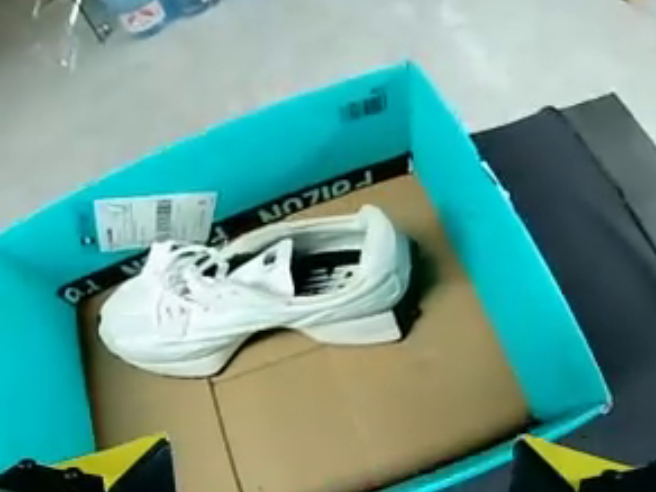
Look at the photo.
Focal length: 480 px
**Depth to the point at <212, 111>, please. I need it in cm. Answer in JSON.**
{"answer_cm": 171.6}

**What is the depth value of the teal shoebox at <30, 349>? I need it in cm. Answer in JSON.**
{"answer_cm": 35.7}

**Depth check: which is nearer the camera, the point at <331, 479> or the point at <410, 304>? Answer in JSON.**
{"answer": "point at <331, 479>"}

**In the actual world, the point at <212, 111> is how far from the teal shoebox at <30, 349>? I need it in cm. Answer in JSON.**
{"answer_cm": 149.7}

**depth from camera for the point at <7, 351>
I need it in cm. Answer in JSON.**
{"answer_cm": 32.4}

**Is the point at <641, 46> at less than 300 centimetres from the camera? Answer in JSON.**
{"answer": true}

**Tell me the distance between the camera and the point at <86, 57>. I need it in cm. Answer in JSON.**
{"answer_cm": 214.6}

